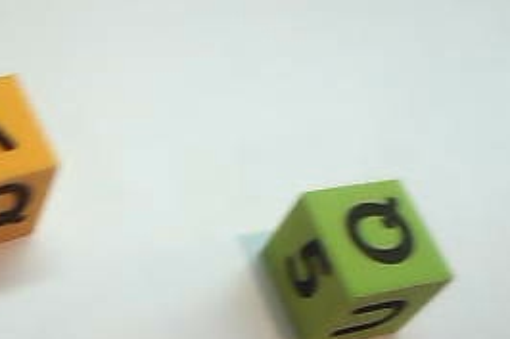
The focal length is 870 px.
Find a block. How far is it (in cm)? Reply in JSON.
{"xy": [355, 263], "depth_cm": 35.5}
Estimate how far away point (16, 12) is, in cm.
47.1
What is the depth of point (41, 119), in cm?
42.6
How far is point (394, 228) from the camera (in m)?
0.37
